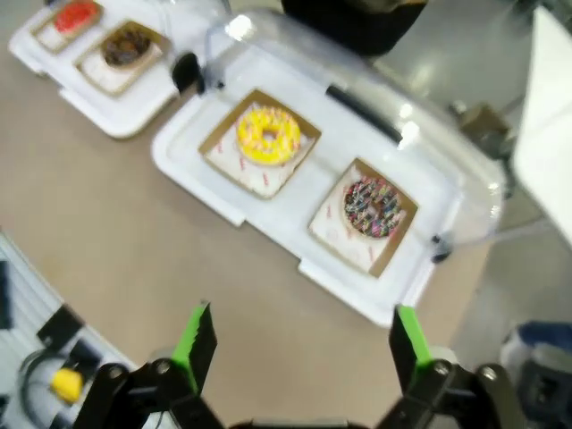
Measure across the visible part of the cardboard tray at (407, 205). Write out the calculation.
Actual span ≈ 13.4 cm
Edge pixels: (328, 193), (399, 243)
Span in pixels = √((399 − 328)² + (243 − 193)²) = 87 px
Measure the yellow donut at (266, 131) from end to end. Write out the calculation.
Actual span ≈ 9.1 cm
Edge pixels: (238, 135), (299, 135)
Span in pixels = 299 − 238 = 61 px
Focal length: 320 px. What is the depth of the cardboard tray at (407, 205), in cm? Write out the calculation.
Distance = focal length × actual span ÷ span in pixels = 320 × 13.4 ÷ 87 = 49.3 cm
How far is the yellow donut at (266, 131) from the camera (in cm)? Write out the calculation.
Distance = focal length × actual span ÷ span in pixels = 320 × 9.1 ÷ 61 = 47.7 cm
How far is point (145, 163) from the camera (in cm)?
46.0
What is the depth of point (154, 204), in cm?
45.1
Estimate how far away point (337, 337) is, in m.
0.46
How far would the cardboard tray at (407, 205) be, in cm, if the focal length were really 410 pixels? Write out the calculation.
Distance = focal length × actual span ÷ span in pixels = 410 × 13.4 ÷ 87 = 63.1 cm
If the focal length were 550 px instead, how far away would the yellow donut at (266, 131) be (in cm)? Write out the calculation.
Distance = focal length × actual span ÷ span in pixels = 550 × 9.1 ÷ 61 = 82.0 cm
